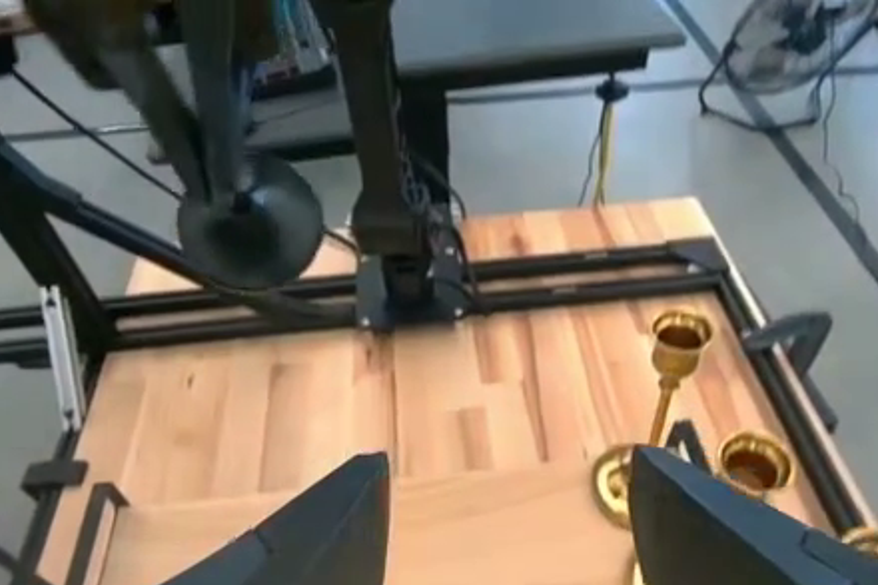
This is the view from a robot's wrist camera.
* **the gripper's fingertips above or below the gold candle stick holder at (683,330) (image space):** below
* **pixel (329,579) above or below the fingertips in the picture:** below
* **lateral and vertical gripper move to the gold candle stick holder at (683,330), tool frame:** right: 11.0cm and down: 4.8cm
